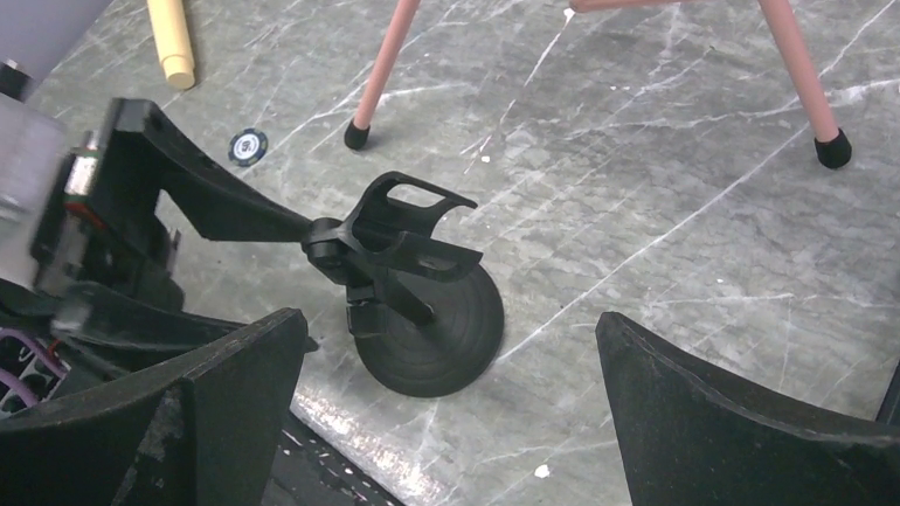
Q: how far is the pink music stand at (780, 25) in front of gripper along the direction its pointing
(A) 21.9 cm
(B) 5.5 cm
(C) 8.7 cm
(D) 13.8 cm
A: (A)
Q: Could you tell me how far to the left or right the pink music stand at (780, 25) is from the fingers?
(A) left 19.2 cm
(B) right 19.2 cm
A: (B)
